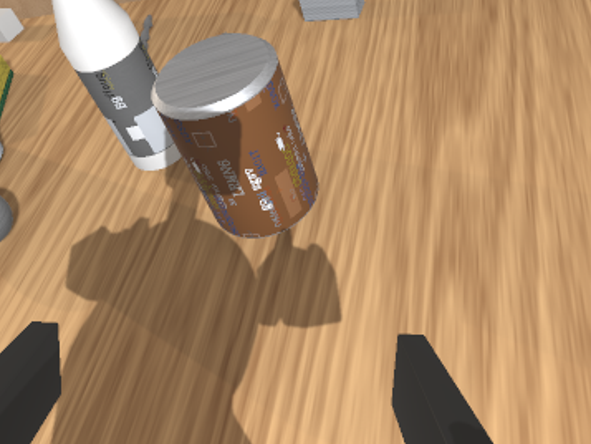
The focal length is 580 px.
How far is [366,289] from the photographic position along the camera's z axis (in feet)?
1.092

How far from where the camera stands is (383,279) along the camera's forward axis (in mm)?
334

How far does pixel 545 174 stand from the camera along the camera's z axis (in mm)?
352

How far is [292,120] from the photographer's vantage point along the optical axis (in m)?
0.333

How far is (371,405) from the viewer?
291 millimetres

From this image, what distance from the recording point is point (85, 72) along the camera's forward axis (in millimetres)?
379

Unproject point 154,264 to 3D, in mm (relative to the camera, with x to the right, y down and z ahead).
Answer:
(-93, 28, 385)

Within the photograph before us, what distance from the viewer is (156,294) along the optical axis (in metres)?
0.369

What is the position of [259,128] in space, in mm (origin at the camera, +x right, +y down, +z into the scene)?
(-20, -50, 310)

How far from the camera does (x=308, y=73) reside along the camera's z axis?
0.477 metres
